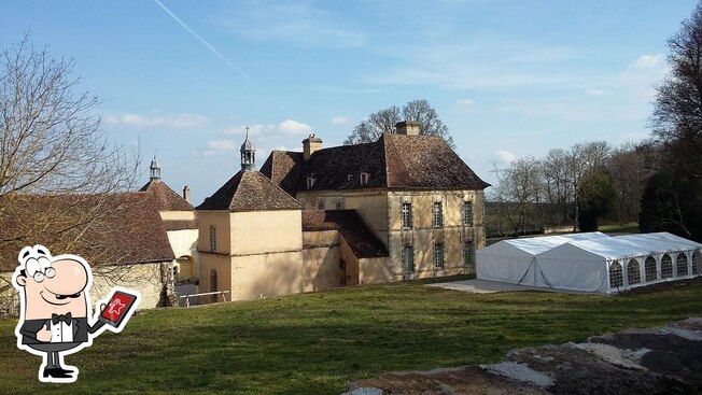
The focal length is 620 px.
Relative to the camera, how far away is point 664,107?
33.2 metres

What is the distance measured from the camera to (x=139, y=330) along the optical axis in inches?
626

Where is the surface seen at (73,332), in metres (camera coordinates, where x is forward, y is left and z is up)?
(6.72, 3.02, -1.46)

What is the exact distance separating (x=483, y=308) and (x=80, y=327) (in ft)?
46.1

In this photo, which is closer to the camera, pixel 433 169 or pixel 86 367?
pixel 86 367

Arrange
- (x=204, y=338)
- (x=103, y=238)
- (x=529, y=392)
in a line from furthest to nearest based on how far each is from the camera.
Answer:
(x=103, y=238) > (x=204, y=338) > (x=529, y=392)

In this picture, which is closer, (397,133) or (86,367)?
(86,367)

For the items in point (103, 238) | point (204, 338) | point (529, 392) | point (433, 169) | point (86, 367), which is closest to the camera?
point (529, 392)

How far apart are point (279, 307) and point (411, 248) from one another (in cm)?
1475

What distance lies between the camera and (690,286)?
2356cm

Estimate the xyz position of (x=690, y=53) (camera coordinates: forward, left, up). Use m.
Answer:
(32.22, -17.73, 7.53)

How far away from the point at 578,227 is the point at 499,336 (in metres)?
46.7

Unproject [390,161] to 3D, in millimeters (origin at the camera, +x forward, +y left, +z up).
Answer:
(35062, -2232, 2018)

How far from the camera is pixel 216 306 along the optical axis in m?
23.5

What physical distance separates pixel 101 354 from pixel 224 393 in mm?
5148

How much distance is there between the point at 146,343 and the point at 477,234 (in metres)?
27.0

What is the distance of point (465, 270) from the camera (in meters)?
37.2

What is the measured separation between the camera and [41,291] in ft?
21.6

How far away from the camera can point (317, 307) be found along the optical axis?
20359mm

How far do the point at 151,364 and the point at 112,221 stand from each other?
42.4 feet

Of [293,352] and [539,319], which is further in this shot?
[539,319]

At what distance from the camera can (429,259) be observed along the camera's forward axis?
3550 cm

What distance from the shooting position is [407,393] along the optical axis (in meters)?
8.43
